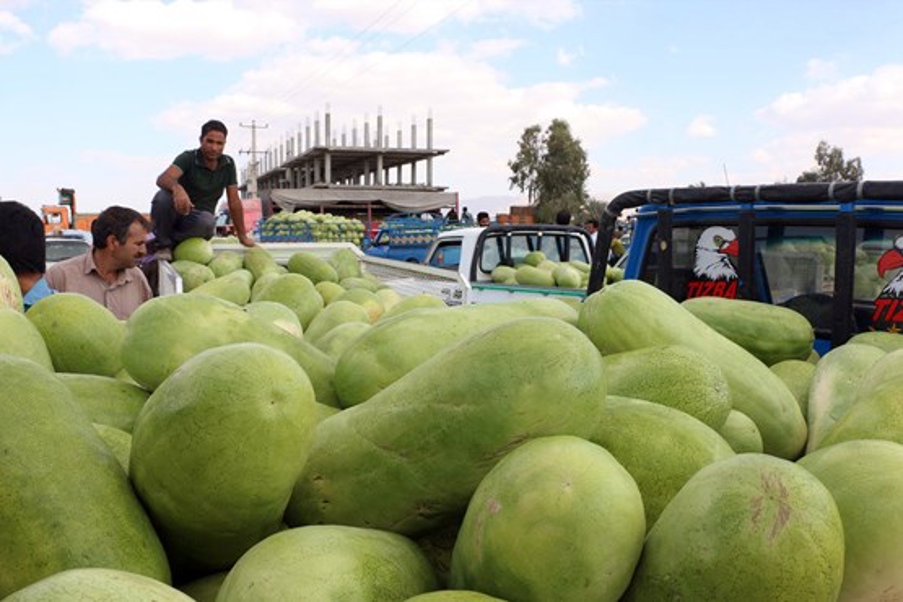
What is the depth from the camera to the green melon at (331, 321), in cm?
328.9
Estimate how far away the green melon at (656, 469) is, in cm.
145.3
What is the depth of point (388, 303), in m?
4.824
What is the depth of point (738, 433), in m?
1.771
